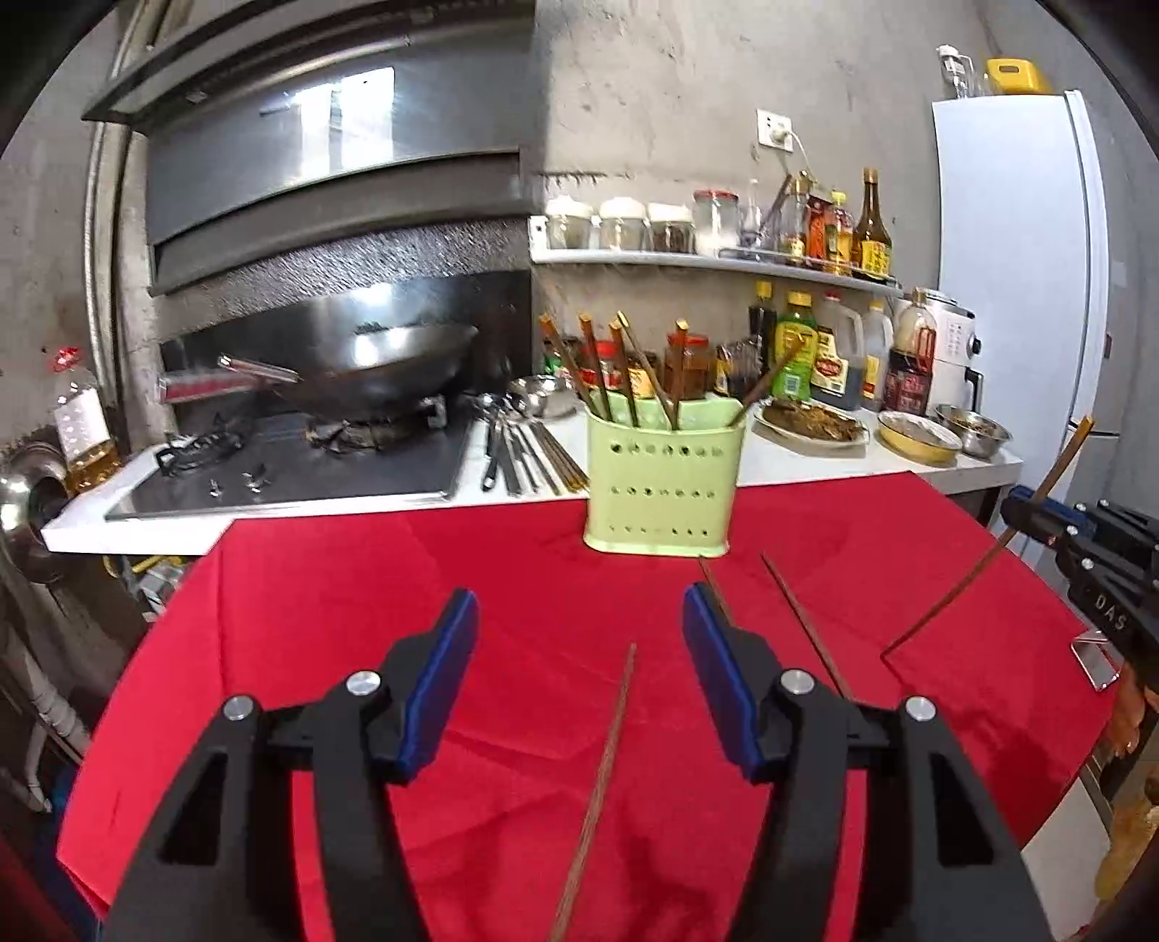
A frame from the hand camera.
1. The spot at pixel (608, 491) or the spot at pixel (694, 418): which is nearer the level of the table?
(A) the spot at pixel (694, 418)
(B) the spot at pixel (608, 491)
(B)
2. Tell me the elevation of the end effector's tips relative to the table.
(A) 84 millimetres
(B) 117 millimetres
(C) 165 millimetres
(C)
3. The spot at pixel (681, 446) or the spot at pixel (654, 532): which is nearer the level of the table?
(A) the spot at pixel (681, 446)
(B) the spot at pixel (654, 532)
(B)
